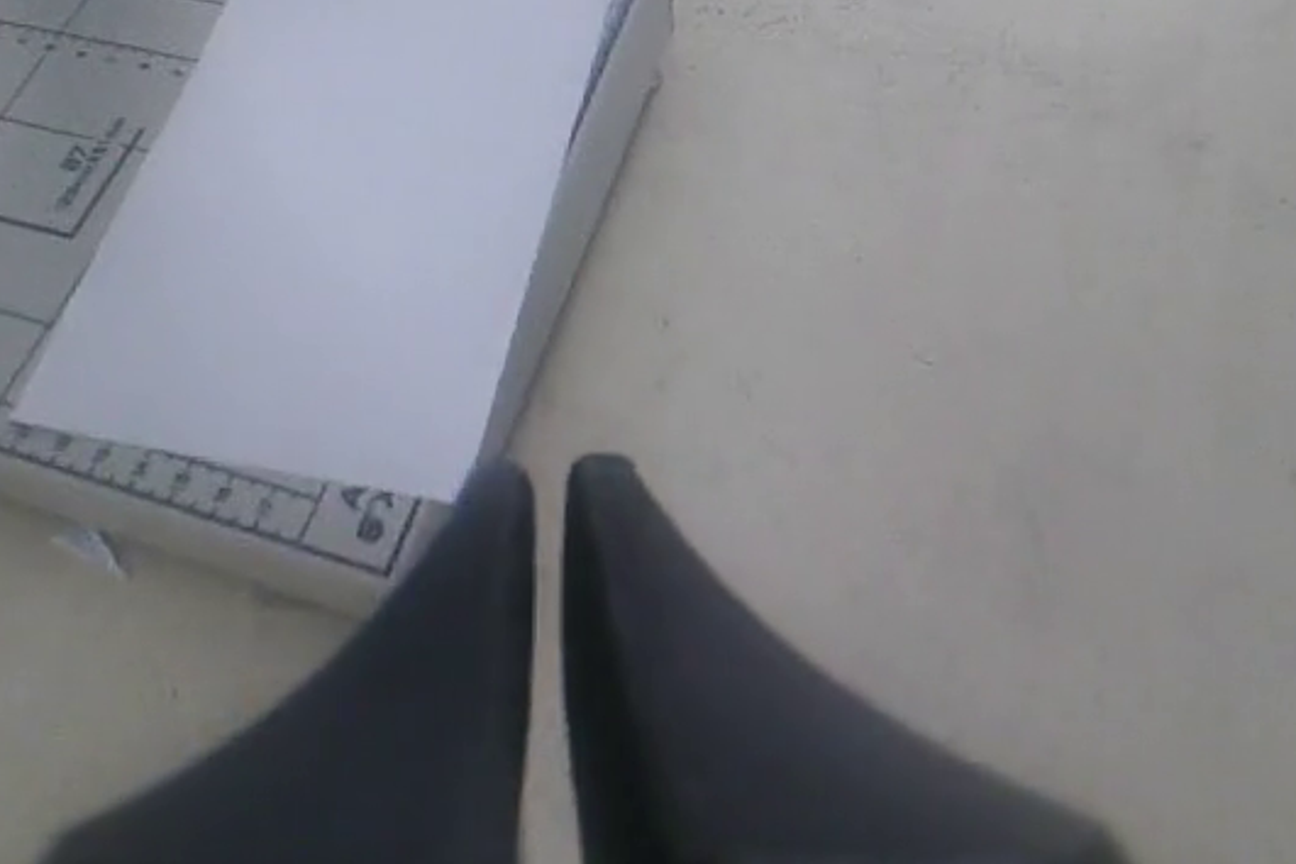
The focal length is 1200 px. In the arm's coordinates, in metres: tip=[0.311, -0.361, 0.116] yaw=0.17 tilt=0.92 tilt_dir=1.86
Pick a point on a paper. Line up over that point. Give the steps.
Paper: at (294, 306)
Spot straight below the gripper: (663, 803)
Offset right in the picture ≈ -0.075 m
Offset up in the picture ≈ 0.100 m
Picture right, in the arm's axes = (cos(yaw), sin(yaw)) = (cos(0.17), sin(0.17)) = (0.986, 0.169)
Picture up, in the arm's axes = (-sin(yaw), cos(yaw)) = (-0.169, 0.986)
Move = offset right × picture right + offset up × picture up = -0.075 × (0.986, 0.169) + 0.100 × (-0.169, 0.986) = (-0.091, 0.086) m
Target = tip + move = (0.311, -0.361) + (-0.091, 0.086) = (0.220, -0.275) m
Distance to move = √((-0.091)² + 0.086²) = 0.125 m
Already lined up (within 0.02 m)? 0.125 ≥ 0.02, so no
